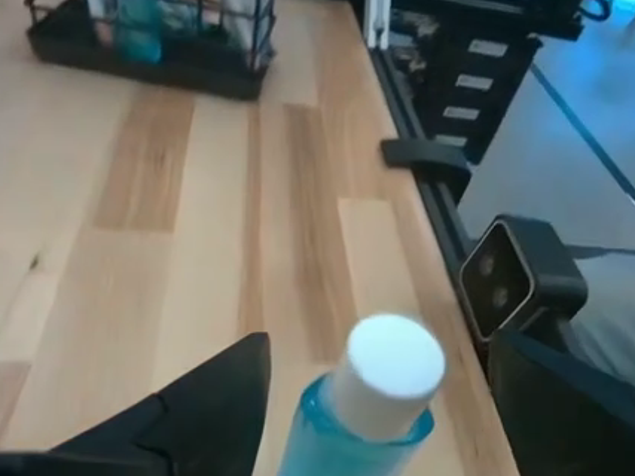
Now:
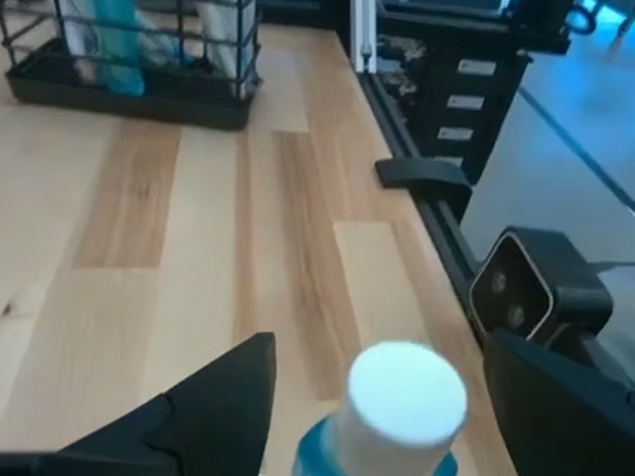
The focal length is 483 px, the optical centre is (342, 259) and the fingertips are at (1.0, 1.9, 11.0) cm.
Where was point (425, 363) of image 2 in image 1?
[413, 334]
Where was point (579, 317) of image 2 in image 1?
[556, 302]
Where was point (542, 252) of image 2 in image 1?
[528, 240]
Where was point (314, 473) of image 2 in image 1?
[313, 420]
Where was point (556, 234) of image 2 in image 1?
[544, 224]
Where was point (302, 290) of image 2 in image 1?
[305, 262]
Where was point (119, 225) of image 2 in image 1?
[136, 189]
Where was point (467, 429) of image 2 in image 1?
[446, 391]
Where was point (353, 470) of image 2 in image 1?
[346, 419]
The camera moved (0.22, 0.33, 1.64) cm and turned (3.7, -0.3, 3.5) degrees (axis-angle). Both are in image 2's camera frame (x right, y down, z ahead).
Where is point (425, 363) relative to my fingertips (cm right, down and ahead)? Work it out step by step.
In image 1: (413, 334)
Lens distortion: small
Corrected for the turn = (413, 334) rotated by (-3.7, 0.3, -3.5) degrees = (422, 362)
Shift in x = 422 - 425 = -3 px, too small to triangulate
Depth by eye ≈ 9.1 cm
Right of the camera = (x - centre x) × depth / focal length = (425 - 342) × 9.1 / 483 = 1.6 cm
Down from the camera = (y - centre y) × depth / focal length = (363 - 259) × 9.1 / 483 = 2.0 cm
From the fingertips = (right, down, depth) - fingertips = (1.6, 2.0, 9.1) - (1.0, 1.9, 11.0) = (0.6, 0.1, -1.9) cm
Would the fingertips close on that exact spot? yes
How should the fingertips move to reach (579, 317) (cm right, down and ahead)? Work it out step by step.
In image 1: (556, 302)
Lens distortion: small
Corrected for the turn = (556, 302) rotated by (-3.7, 0.3, -3.5) degrees = (564, 320)
Shift in x = 564 - 579 = -15 px
Pixels from centre = 564 - 342 = 222 px
Depth = (focal length × move right - pixels from centre × move ahead) / shift = (483 × 0.22 - 222 × 1.64) / (-15) = (106.26 - 364.08) / (-15) = -257.82 / (-15) = 17.2 cm
Right of the camera = (x - centre x) × depth / focal length = (579 - 342) × 17.2 / 483 = 8.4 cm
Down from the camera = (y - centre y) × depth / focal length = (317 - 259) × 17.2 / 483 = 2.1 cm
From the fingertips = (right, down, depth) - fingertips = (8.4, 2.1, 17.2) - (1.0, 1.9, 11.0) = (7.4, 0.2, 6.2) cm
Would the fingertips close on that exact spot? no
